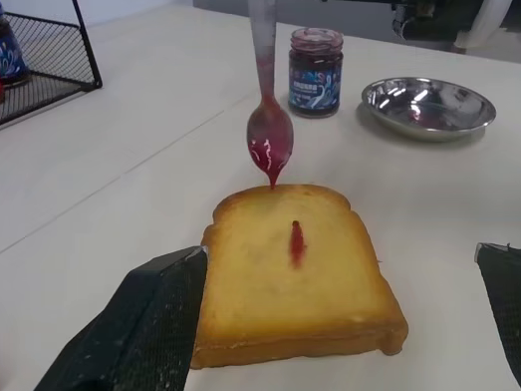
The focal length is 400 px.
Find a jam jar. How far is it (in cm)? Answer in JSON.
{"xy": [316, 70], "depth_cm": 39.0}
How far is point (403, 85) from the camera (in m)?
0.459
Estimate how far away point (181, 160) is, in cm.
35.2
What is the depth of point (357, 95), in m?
0.479
